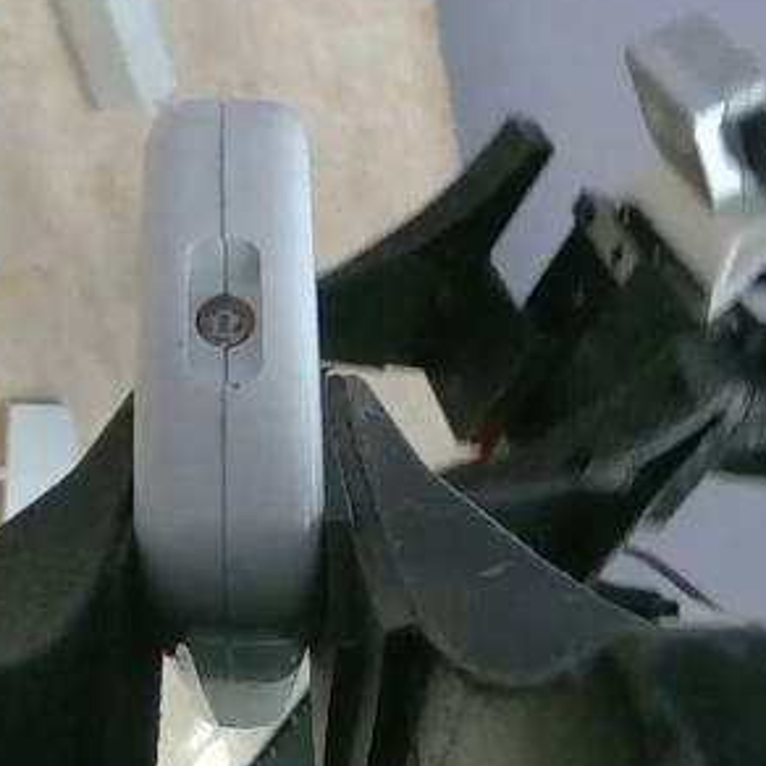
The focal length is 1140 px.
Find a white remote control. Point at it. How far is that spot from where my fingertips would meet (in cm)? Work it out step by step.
Where the fingertips would meet: pixel (255, 402), depth ≈ 14.9 cm
White remote control: pixel (232, 305), depth ≈ 10.3 cm
Forward = object depth - fingertip depth = 10.3 - 14.9 = -4.6 cm
Right of the fingertips ≈ -0.2 cm
Down from the fingertips ≈ -1.5 cm
Total distance = √(forward² + right² + down²) = √((-4.6)² + (-0.2)² + (-1.5)²) = 4.8 cm
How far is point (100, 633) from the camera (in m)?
0.07
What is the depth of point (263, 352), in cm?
10.1
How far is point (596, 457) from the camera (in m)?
0.30
